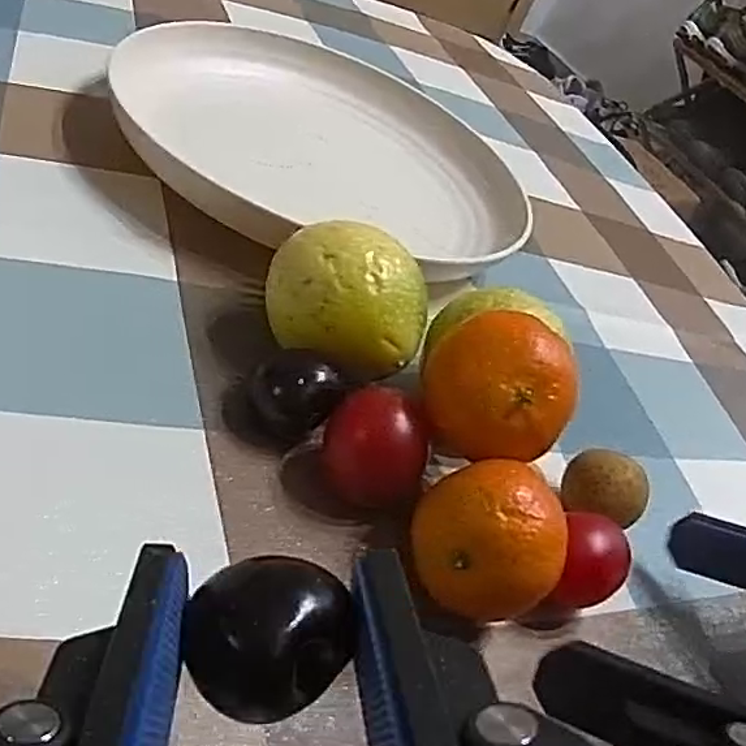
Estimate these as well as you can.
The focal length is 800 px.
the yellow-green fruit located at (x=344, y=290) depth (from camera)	22.6 cm
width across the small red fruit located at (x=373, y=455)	2.8 cm
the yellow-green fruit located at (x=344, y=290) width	4.9 cm
